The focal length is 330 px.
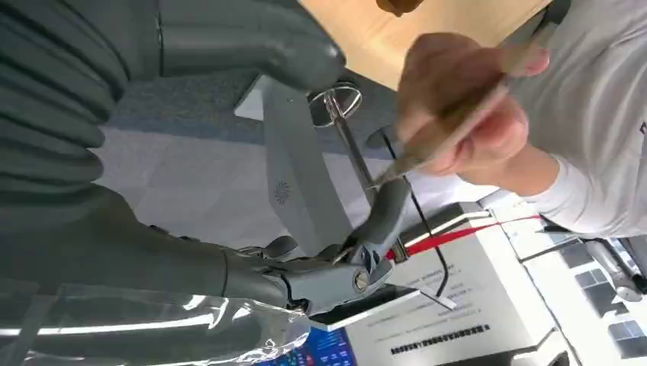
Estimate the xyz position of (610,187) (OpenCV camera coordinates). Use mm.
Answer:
(516, 3, 588)

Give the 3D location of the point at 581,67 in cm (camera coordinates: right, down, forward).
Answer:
(49.7, -22.8, 63.2)

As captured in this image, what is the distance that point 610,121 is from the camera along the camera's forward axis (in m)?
0.592

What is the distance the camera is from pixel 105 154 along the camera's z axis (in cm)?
155.9

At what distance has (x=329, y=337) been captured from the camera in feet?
22.771

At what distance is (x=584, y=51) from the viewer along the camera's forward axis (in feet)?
2.049

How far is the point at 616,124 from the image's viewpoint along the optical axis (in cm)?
58.5

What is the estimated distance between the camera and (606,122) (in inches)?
23.51

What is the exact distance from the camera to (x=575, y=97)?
63.3 centimetres

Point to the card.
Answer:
[450, 114]

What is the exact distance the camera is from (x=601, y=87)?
60.1 centimetres
